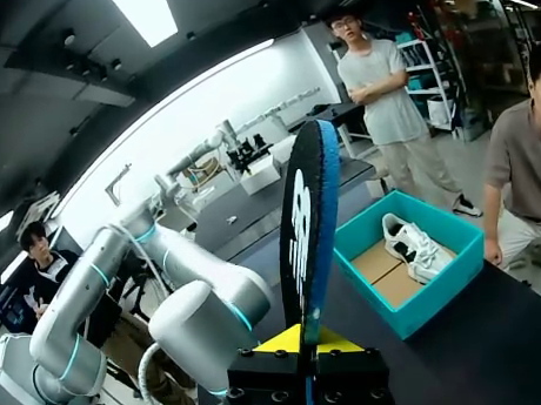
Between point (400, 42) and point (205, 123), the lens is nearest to point (400, 42).
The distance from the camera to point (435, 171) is 1.46 m.
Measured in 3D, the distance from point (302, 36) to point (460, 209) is 4.55 m.
